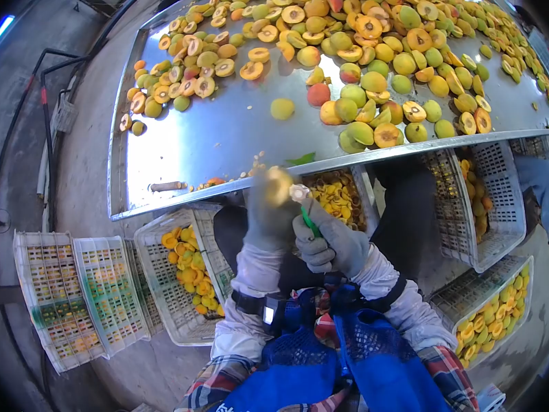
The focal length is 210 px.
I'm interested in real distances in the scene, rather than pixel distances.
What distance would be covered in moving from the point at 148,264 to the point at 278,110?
767 mm

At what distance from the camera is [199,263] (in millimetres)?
852

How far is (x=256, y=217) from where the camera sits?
1.128ft

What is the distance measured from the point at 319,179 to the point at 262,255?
0.414m

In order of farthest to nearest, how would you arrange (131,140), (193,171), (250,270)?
(131,140) → (193,171) → (250,270)

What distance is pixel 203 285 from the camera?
88.3 centimetres

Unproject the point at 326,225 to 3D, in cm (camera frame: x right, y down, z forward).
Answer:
(7.5, 2.8, 29.3)

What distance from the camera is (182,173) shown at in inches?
21.58

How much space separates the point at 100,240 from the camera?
0.641 m

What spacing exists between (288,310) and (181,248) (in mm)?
592

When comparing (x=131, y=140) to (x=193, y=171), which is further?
(x=131, y=140)

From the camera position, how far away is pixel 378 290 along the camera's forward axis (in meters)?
0.286

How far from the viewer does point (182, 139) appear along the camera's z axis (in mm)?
555

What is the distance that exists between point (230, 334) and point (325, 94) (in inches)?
21.10

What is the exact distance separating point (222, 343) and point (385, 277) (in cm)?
28.1

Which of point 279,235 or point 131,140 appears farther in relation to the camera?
point 131,140

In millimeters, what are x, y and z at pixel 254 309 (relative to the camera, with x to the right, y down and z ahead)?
(-34, 175, 324)

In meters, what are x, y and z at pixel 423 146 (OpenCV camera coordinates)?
(0.311, -0.123, 0.345)

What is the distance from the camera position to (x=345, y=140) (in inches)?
16.27

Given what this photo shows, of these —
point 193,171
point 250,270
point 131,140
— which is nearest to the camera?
point 250,270

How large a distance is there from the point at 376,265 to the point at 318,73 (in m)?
0.437

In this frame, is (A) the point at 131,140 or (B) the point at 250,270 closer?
(B) the point at 250,270

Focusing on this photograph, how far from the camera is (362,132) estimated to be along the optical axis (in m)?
0.377
